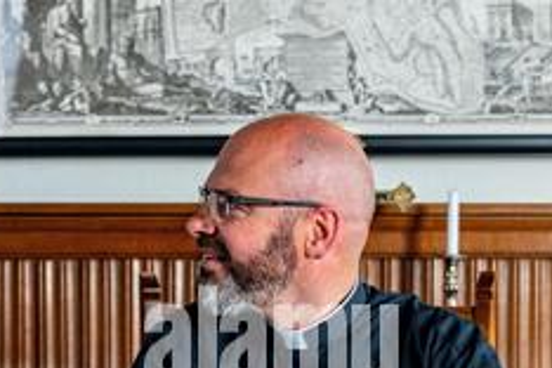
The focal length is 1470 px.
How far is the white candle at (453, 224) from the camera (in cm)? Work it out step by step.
Edges: (453, 191), (452, 257)
Physical size ≈ 17.9 cm
Size in the image = sqrt((453 - 452)^2 + (257 - 191)^2) = 66 px
Depth = focal length * physical size / size in the image = 1470 * 17.9 / 66 = 398.7 cm
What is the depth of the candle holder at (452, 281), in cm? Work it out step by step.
Edges: (453, 255), (452, 307)
Physical size ≈ 14.7 cm
Size in the image = sqrt((453 - 452)^2 + (307 - 255)^2) = 52 px
Depth = focal length * physical size / size in the image = 1470 * 14.7 / 52 = 415.6 cm
